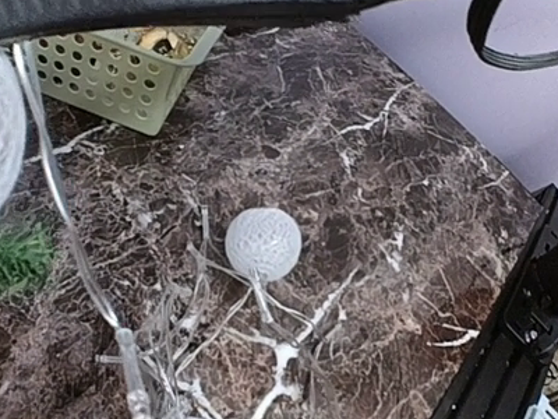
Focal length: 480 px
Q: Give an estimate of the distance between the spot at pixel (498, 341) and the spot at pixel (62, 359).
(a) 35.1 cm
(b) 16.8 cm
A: (a)
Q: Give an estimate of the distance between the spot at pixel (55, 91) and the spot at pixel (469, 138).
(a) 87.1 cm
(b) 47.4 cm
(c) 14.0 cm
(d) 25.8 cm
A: (b)
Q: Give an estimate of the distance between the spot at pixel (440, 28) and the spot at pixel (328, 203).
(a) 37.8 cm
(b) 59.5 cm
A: (a)
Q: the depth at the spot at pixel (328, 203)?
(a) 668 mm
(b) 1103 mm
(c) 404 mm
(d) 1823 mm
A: (c)
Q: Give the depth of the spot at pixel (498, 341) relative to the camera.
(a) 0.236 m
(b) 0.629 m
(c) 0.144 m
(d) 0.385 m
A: (d)
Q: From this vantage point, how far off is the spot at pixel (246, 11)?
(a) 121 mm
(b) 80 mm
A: (b)
